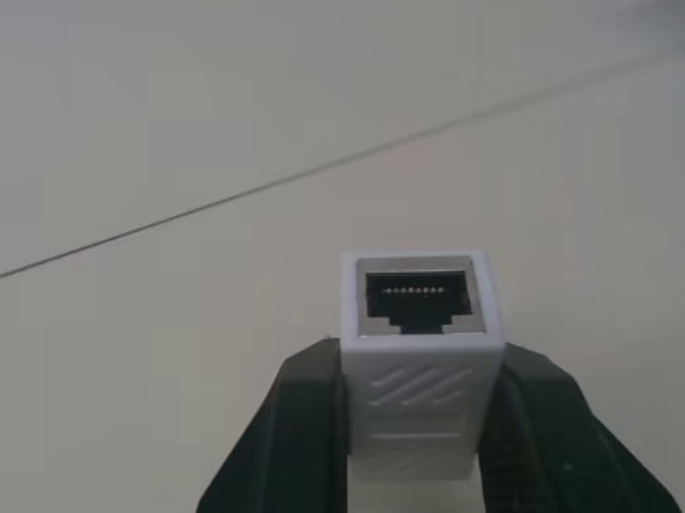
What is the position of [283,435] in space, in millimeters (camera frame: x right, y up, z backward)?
(-6, -19, -68)

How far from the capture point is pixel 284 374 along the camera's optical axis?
0.080 m

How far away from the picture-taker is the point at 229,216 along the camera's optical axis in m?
0.190

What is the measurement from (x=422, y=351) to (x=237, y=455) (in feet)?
0.085

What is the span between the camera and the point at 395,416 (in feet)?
0.285

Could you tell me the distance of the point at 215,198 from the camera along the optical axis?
0.644ft

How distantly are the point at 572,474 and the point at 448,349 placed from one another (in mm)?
22

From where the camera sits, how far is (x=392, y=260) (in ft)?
0.297

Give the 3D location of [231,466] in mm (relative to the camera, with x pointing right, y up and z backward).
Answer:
(-12, -23, -67)

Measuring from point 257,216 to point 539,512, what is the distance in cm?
13.9

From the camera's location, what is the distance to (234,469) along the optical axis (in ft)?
0.219

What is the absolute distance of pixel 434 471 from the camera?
9.5 centimetres

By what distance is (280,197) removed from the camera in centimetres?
19.5

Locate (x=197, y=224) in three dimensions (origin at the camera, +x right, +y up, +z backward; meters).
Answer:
(-0.042, 0.009, -0.189)

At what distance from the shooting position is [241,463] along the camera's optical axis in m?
0.067

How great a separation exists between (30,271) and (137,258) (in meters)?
0.029
